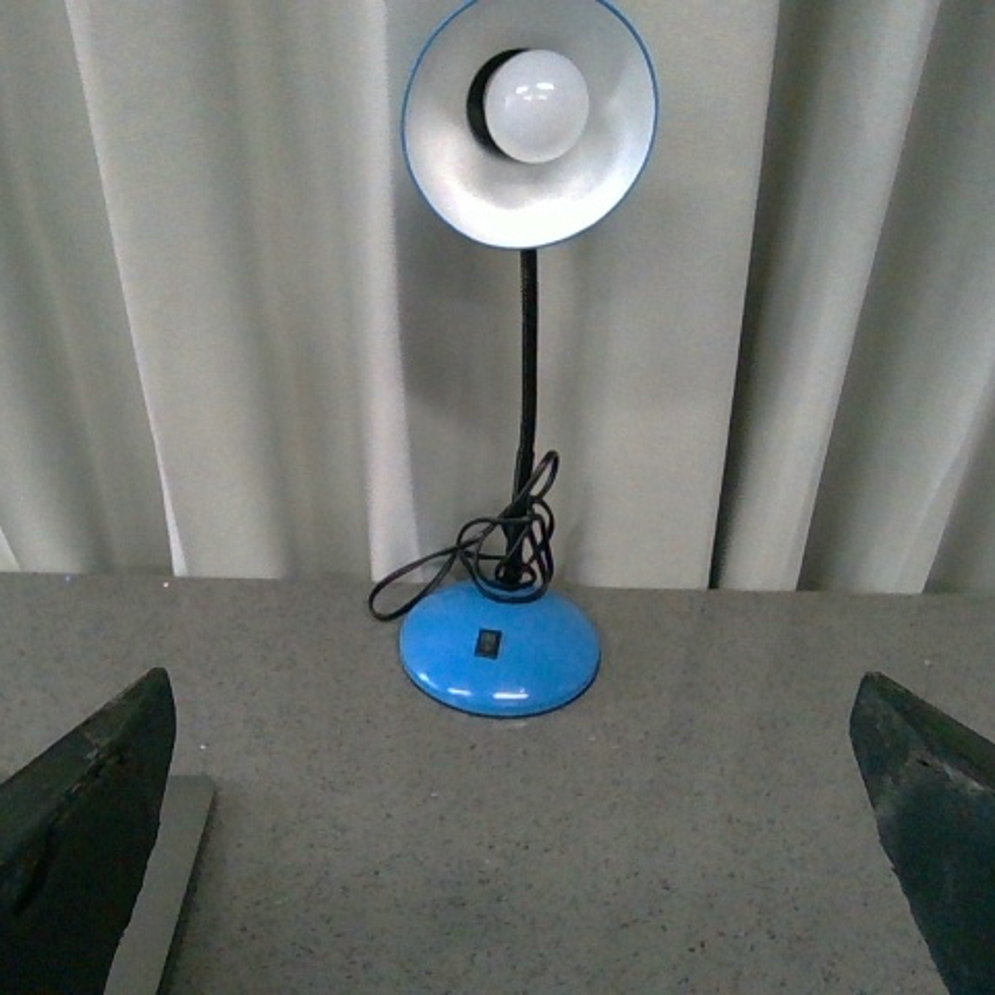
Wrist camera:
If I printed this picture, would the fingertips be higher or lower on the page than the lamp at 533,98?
Lower
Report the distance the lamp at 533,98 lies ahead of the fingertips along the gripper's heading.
Approximately 33.4 cm
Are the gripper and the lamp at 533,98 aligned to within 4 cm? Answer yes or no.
No
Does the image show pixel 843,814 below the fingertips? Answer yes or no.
Yes
